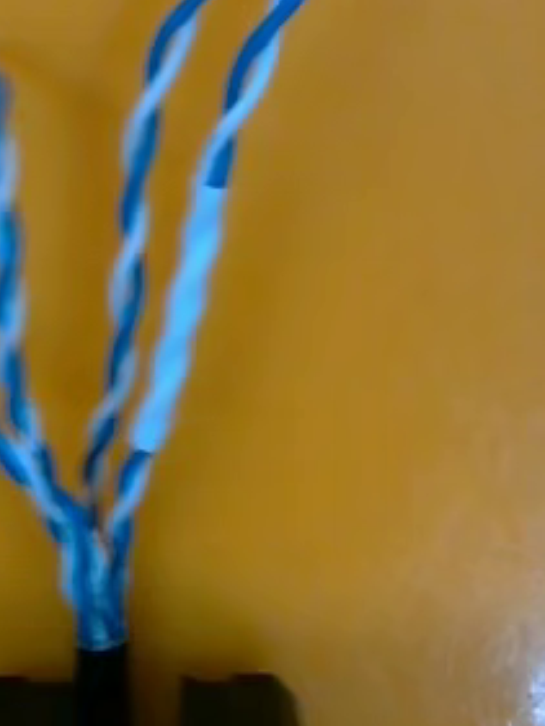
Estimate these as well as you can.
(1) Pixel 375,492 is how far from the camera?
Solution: about 96 mm
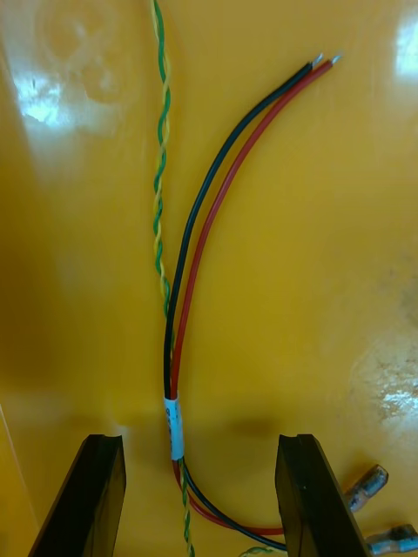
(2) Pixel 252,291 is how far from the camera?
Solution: about 97 mm
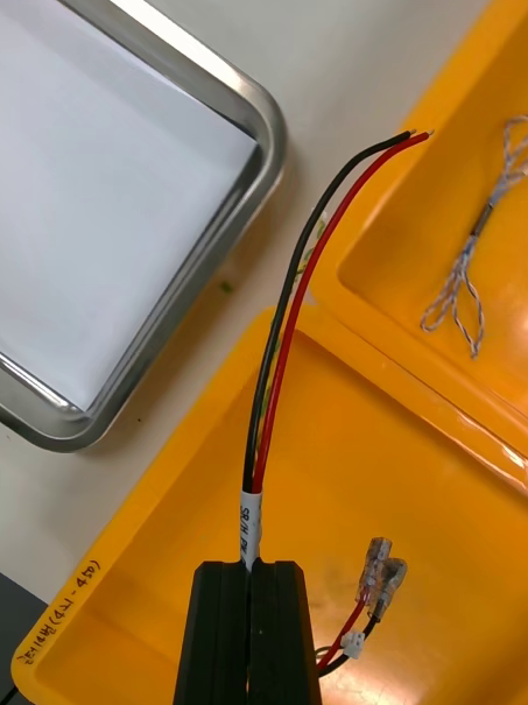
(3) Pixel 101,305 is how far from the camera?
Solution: about 304 mm
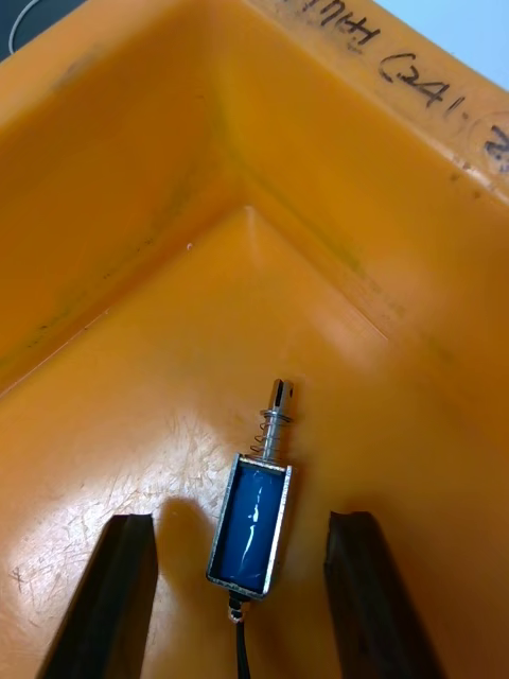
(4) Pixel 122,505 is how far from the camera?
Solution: about 119 mm
